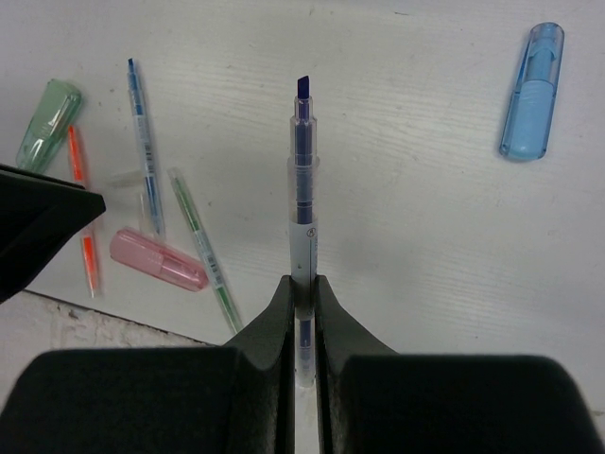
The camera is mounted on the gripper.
(1) Please tell me whether the blue marker located at (x=531, y=90) or the dark blue pen located at (x=302, y=170) is farther from the camera.
Solution: The blue marker, it's more distant.
(2) Find the distance between the dark blue pen located at (x=302, y=170) and the blue marker located at (x=531, y=90). I need it in centimetres. Round it.
Solution: Around 20 cm.
(3) Relative to the camera, is the spot at (x=444, y=168) farther off than the spot at (x=291, y=332)? (Y/N)
Solution: Y
(4) The spot at (x=393, y=275) — depth (centimetres)? Round it.
Solution: Approximately 27 cm.
(5) Is the spot at (x=554, y=60) more distant from the camera than 50 cm? (Y/N)
Solution: N
(6) How far is the spot at (x=62, y=263) from me, looking through this camera (centimetres)? Round it.
Solution: 32 cm.
(7) how far apart the spot at (x=139, y=298) and the spot at (x=393, y=275)
I need it in centimetres. Round it.
Solution: I get 21 cm.
